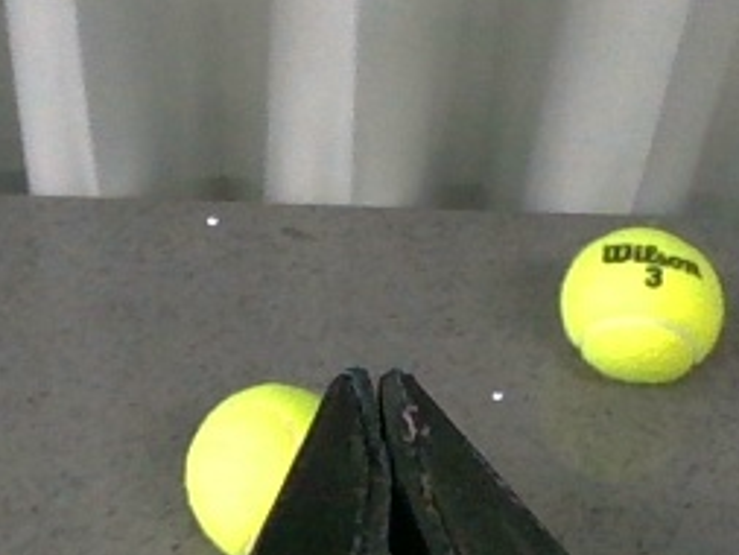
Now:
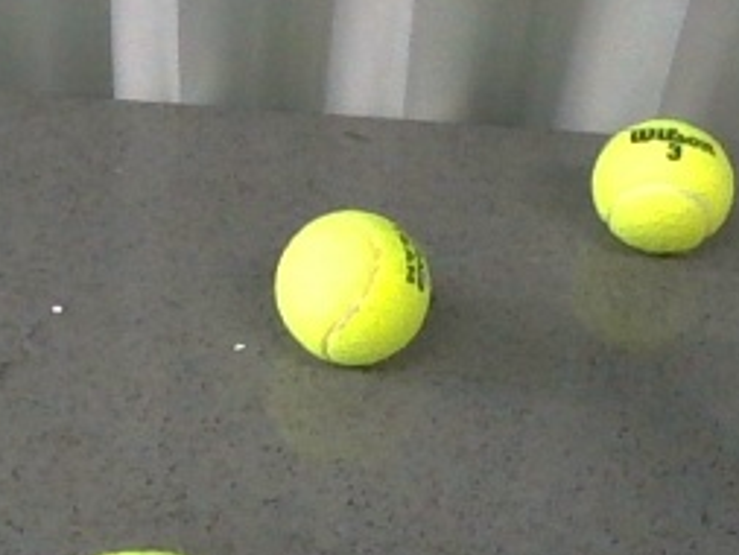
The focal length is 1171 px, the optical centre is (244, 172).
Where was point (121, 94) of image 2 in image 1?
[34, 188]
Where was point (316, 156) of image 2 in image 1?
[250, 262]
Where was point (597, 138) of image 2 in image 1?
[570, 226]
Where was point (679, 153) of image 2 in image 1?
[658, 277]
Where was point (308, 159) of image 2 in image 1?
[241, 266]
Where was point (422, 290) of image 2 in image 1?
hidden
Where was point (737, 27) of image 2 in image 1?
[726, 92]
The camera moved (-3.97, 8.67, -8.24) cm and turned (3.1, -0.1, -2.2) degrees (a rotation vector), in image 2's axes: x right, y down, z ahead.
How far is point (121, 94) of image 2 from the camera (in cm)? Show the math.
In image 1: (34, 188)
Lens distortion: small
Corrected for the turn = (34, 188) rotated by (-3.1, 0.1, 2.2) degrees = (34, 243)
Shift in y = 243 − 94 = 149 px
Pixels from centre = 243 − 172 = 71 px
Depth = (focal length × move down − pixels from centre × move ahead) / shift = (1171 × 8.67 − 71 × (-8.24)) / 149 = (10152.57 − (-585.04)) / 149 = 10737.61 / 149 = 72.1 cm
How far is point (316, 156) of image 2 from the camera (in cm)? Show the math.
In image 1: (250, 262)
Lens distortion: small
Corrected for the turn = (250, 262) rotated by (-3.1, 0.1, 2.2) degrees = (247, 326)
Shift in y = 326 − 156 = 170 px
Pixels from centre = 326 − 172 = 154 px
Depth = (focal length × move down − pixels from centre × move ahead) / shift = (1171 × 8.67 − 154 × (-8.24)) / 170 = (10152.57 − (-1268.96)) / 170 = 11421.53 / 170 = 67.2 cm
